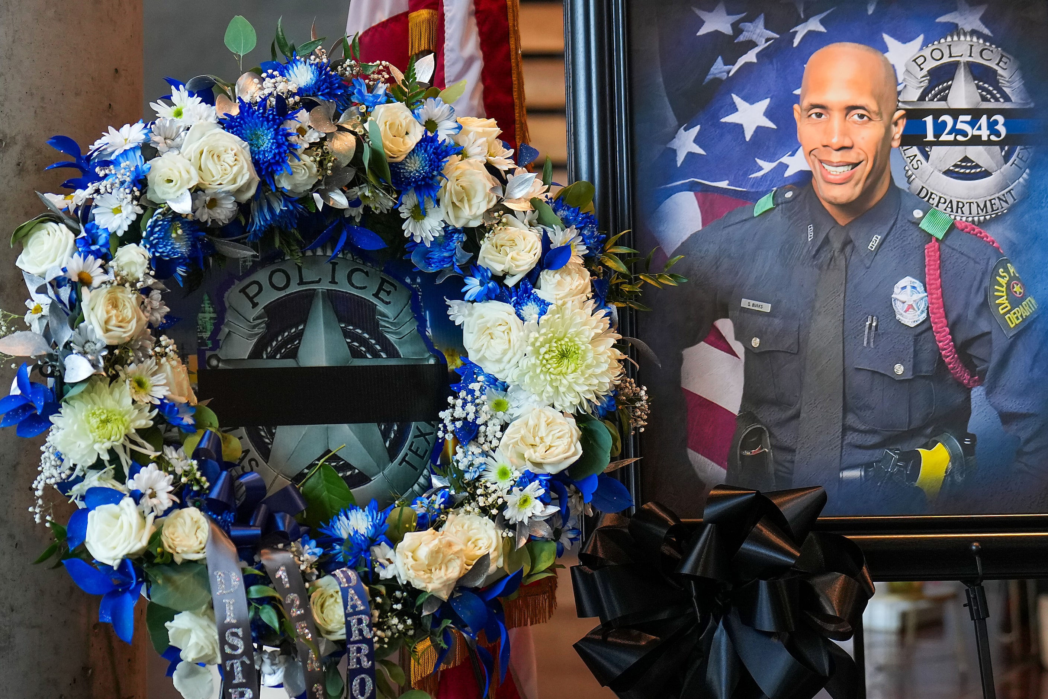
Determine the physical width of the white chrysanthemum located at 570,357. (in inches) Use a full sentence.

From the image, the width of the white chrysanthemum located at 570,357 is estimated at 4.0 inches.

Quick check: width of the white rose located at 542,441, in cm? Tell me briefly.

The white rose located at 542,441 measures 7.4 centimeters across.

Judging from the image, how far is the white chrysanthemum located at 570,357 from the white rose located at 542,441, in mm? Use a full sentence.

Measured in 3D, the distance from the white chrysanthemum located at 570,357 to the white rose located at 542,441 is 83 millimeters.

